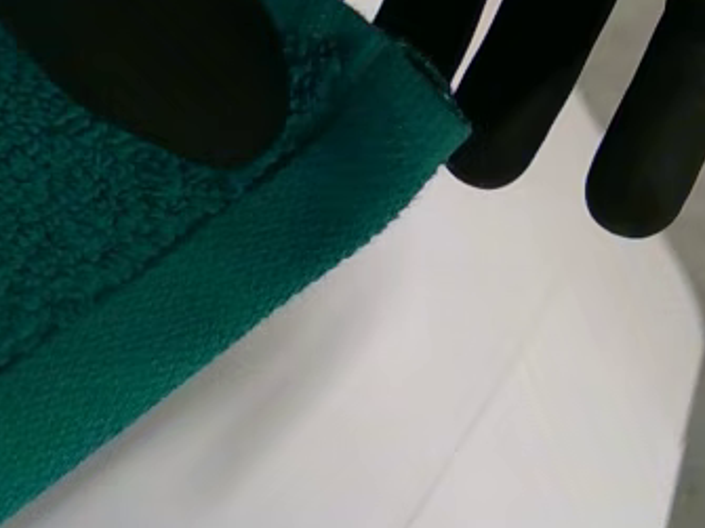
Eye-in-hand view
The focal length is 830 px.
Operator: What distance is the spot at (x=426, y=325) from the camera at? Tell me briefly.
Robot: The estimated depth of the spot at (x=426, y=325) from the camera is 12.9 inches.
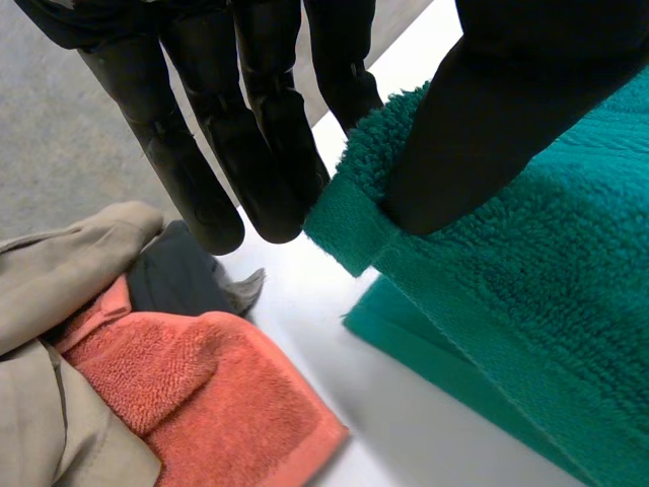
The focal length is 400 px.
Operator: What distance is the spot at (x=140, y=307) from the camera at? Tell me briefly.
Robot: The estimated depth of the spot at (x=140, y=307) from the camera is 10.2 inches.
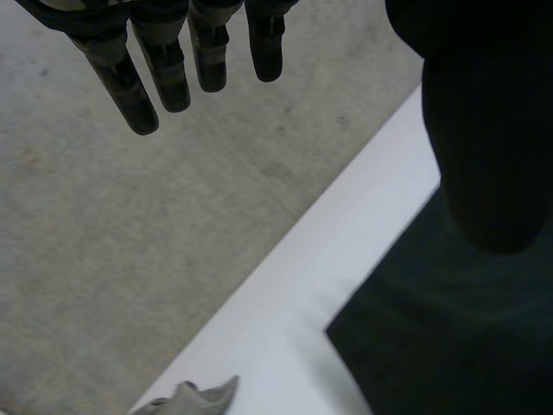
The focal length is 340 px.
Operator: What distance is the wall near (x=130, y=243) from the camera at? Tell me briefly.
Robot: The estimated depth of the wall near (x=130, y=243) from the camera is 23.3 inches.
